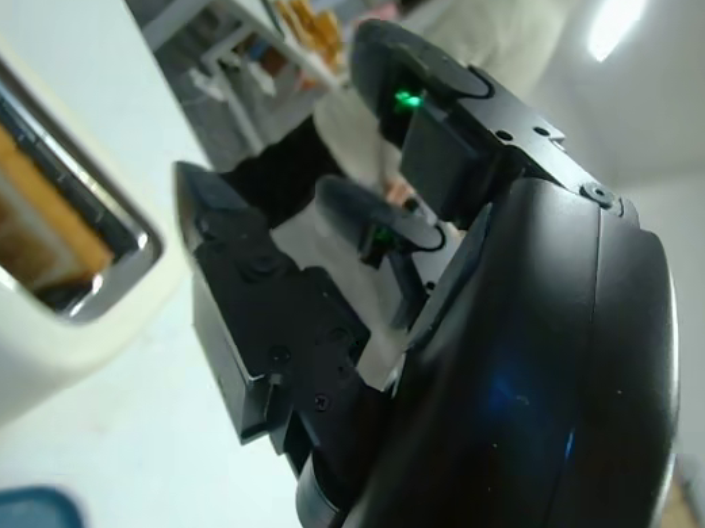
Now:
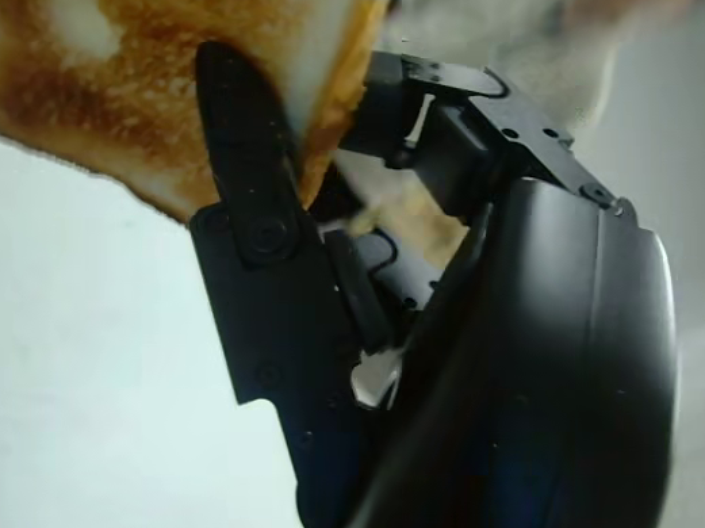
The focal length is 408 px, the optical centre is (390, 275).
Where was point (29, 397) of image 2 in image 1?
[173, 423]
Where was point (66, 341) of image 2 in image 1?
[202, 392]
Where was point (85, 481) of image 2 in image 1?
[190, 498]
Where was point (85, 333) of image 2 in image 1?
[213, 390]
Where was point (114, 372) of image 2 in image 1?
[223, 424]
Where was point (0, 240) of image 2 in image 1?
[182, 315]
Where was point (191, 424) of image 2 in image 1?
[263, 484]
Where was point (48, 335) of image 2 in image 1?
[192, 384]
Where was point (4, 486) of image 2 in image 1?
[144, 480]
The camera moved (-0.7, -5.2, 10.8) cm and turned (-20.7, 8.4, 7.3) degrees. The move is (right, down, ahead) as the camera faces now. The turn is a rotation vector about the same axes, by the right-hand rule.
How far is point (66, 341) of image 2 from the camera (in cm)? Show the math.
In image 1: (202, 392)
Lens distortion: small
Without the rotation = (202, 392) rotated by (20.7, -8.4, -7.3) degrees = (143, 272)
Parallax in x = 143 - 66 = 77 px
Pixels from centre = 143 - 390 = -247 px
Depth = (focal length · move right - pixels from centre · move ahead) / parallax = (408 · (-0.7) - (-247) · 10.8) / 77 = (-285.6 - (-2667.6)) / 77 = 2382 / 77 = 30.9 cm
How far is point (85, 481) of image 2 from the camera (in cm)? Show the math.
In image 1: (190, 498)
Lens distortion: small
Without the rotation = (190, 498) rotated by (20.7, -8.4, -7.3) degrees = (163, 367)
Parallax in y = 367 - 481 = -114 px
Pixels from centre = 367 - 275 = 92 px
Depth = (focal length · move down - pixels from centre · move ahead) / parallax = (408 · (-5.2) - 92 · 10.8) / (-114) = (-2121.6 - 993.6) / (-114) = -3115.2 / (-114) = 27.3 cm
